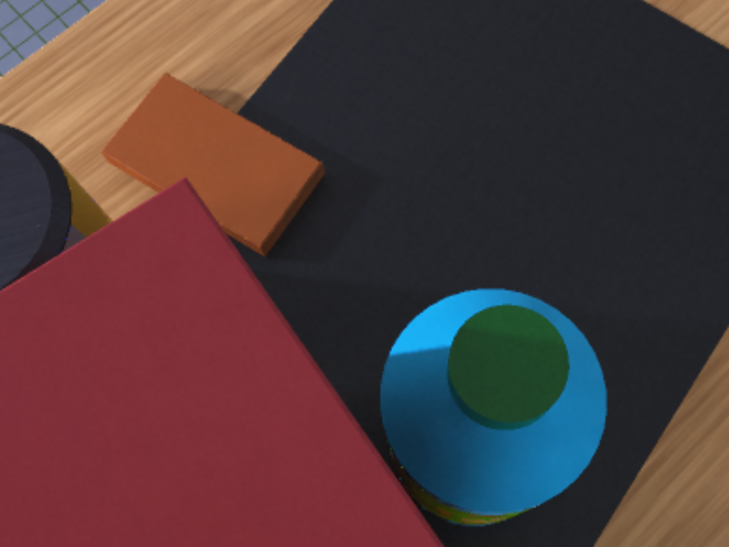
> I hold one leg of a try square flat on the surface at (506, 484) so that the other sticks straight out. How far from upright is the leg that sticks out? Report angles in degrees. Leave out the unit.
55
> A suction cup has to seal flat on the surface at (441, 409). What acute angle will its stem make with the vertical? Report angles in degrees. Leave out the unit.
55
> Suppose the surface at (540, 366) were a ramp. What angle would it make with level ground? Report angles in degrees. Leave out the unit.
0
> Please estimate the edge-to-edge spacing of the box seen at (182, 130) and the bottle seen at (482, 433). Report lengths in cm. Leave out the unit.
8.9
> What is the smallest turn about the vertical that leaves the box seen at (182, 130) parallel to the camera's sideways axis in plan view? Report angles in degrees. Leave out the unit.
33
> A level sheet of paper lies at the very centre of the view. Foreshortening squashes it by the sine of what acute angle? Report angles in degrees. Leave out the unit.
70
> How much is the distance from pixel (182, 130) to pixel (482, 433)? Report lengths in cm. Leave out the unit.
23.0
